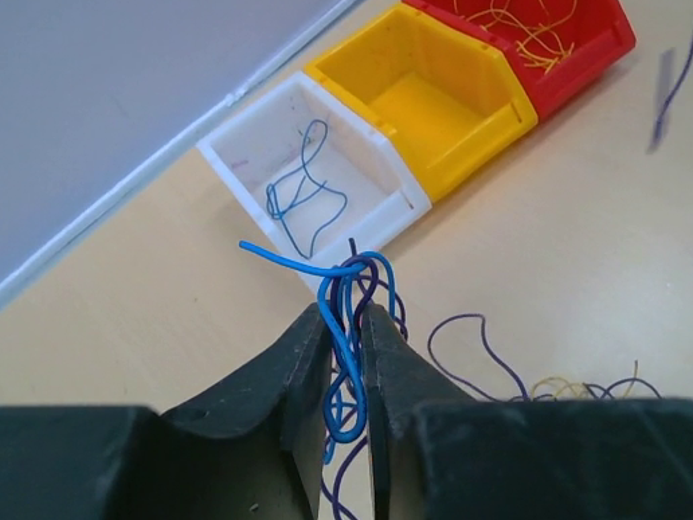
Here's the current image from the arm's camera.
Input: Locate the yellow bin and estimate the distance from the camera (millimeters). Write 'NOT_FOUND' for anything that's not in the picture.
Output: <470, 152>, 429mm
Input: Is a white bin visible?
Output: yes
Input: the spot at pixel <643, 355> vs the red bin at pixel <598, 39>, which is further away
Write 'NOT_FOUND' for anything that's not in the picture.
Output: the red bin at pixel <598, 39>
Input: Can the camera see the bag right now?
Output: no
